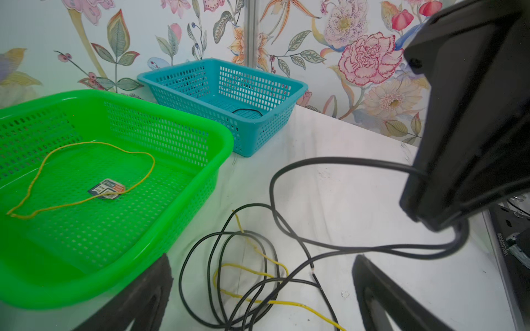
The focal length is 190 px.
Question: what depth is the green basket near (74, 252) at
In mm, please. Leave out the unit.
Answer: 234

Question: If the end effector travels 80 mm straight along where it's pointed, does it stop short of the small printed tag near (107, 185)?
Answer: Yes.

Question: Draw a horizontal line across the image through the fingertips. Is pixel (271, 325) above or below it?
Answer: Below.

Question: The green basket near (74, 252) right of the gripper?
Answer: No.

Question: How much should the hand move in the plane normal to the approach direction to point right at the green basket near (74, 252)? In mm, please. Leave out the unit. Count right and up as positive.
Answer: [-237, -114]

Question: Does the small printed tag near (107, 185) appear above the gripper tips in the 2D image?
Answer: Yes.

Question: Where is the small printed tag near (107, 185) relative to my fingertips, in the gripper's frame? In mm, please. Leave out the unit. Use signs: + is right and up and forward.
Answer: [-262, -88, 201]

